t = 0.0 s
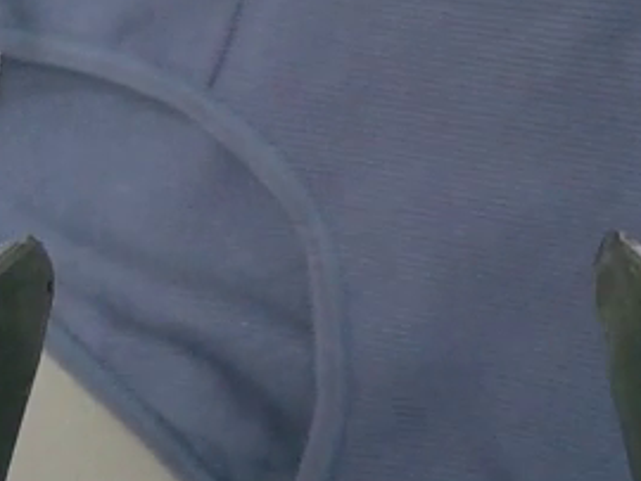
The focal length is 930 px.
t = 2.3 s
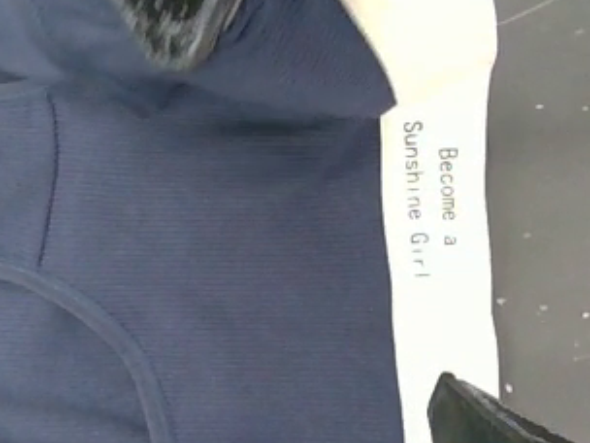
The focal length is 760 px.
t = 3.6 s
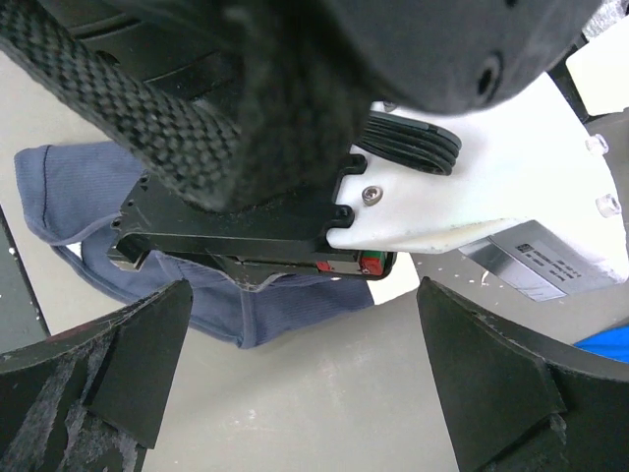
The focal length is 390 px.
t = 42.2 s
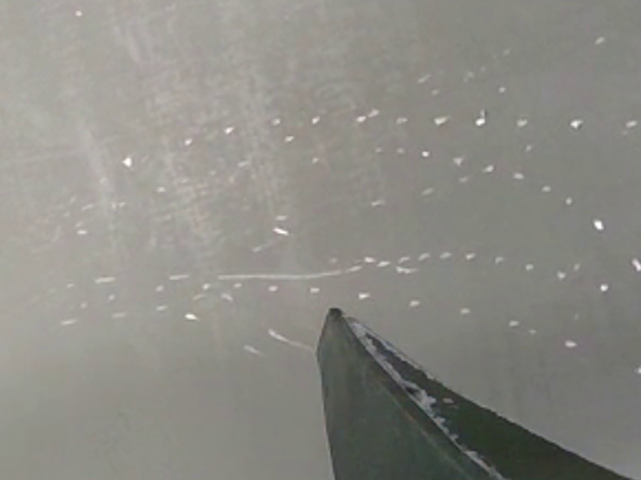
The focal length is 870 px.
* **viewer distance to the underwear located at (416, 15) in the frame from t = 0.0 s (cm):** 24.5
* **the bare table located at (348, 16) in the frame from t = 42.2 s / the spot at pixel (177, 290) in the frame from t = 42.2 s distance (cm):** 10.5
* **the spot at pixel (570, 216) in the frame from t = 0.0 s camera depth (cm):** 24.6
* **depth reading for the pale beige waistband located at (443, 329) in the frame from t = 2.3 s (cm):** 27.0
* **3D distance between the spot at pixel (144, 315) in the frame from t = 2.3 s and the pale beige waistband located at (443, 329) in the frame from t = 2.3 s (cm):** 10.5
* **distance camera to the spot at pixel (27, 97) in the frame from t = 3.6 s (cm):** 27.5
